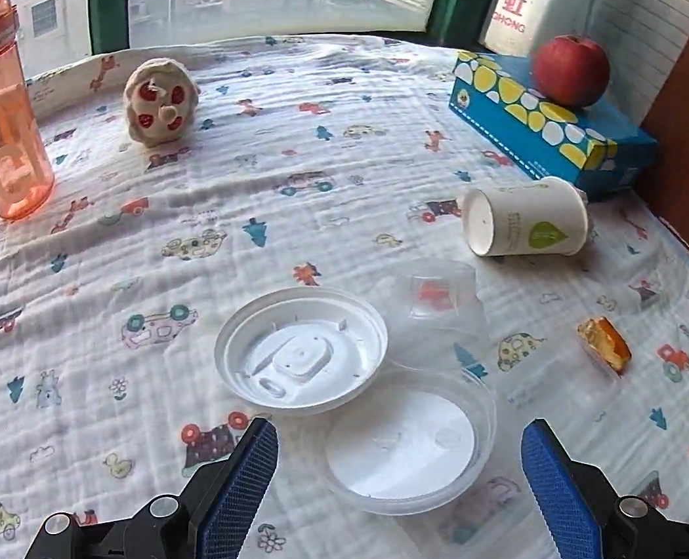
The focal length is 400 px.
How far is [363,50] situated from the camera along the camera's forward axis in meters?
0.593

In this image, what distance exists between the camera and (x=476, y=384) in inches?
9.25

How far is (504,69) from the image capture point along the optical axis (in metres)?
0.411

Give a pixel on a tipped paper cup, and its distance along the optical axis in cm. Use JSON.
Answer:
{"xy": [525, 221], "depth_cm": 27.4}

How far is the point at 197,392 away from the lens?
0.216 m

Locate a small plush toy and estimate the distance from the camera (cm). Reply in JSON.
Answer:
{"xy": [161, 100], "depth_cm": 32.9}

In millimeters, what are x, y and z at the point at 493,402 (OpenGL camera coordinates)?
(90, -74, -226)

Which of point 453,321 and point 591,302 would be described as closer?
point 453,321

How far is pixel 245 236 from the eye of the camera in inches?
11.76

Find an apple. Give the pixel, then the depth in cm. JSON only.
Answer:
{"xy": [569, 70], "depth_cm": 32.4}

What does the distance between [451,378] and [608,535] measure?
18.3 centimetres

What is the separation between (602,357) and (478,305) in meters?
0.100

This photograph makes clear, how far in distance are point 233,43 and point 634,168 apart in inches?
22.69

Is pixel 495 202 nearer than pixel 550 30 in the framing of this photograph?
Yes

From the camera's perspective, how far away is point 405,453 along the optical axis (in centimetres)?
19.0

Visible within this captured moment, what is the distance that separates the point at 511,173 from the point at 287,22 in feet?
1.503

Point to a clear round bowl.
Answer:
(411, 444)

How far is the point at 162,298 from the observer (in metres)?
0.255

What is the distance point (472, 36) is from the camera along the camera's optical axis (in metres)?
0.698

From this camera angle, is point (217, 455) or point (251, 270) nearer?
point (217, 455)

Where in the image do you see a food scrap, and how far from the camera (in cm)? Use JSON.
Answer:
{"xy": [604, 343], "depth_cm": 24.4}

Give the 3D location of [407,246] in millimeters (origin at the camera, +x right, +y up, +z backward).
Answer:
(48, 26, -309)

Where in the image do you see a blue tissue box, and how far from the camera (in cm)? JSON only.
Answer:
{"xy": [555, 126], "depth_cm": 34.3}
